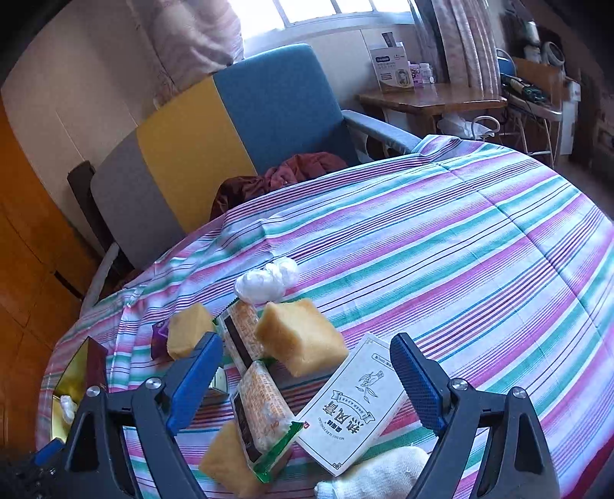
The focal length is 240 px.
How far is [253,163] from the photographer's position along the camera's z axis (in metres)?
0.782

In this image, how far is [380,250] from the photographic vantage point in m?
0.279

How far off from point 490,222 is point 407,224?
12.4 cm

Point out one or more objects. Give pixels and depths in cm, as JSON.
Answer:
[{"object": "white plastic ball", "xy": [266, 282], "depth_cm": 25.1}, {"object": "white printed box", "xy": [354, 402], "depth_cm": 13.6}]

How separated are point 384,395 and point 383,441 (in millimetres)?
60

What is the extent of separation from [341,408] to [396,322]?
0.358 feet

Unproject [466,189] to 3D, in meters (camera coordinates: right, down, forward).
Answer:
(0.252, -0.124, 0.294)

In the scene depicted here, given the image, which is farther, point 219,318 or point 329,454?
point 219,318

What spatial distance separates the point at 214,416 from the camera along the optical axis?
0.664ft

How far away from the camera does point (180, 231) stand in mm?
881

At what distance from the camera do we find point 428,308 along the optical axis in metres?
0.211

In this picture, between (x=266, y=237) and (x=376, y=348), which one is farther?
(x=266, y=237)

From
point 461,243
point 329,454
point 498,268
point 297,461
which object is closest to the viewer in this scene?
point 329,454

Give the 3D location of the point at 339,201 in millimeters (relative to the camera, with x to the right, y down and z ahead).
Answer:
(54, -109, 368)

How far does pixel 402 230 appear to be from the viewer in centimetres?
28.6

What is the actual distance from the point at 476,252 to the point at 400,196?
0.149 m

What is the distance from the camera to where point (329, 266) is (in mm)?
289

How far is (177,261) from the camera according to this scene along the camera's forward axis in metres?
0.404
